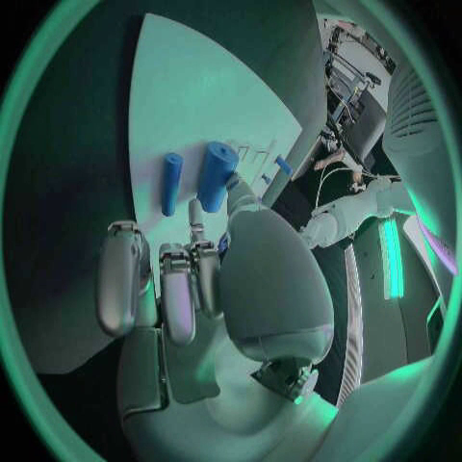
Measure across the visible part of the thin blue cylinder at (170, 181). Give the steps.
True span ≈ 5.0 cm
Opposite edges: (167, 216), (174, 153)
Apparent span = √((174 − 167)² + (216 − 153)²) = 63 px
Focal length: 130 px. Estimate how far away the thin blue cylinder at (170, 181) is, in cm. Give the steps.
Depth = focal length × true span / apparent span = 130 × 5.0 / 63 = 10.3 cm
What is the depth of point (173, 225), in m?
0.164
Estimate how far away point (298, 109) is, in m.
0.197
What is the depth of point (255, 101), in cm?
12.0
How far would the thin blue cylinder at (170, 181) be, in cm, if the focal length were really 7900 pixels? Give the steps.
Depth = focal length × true span / apparent span = 7900 × 5.0 / 63 = 627.0 cm
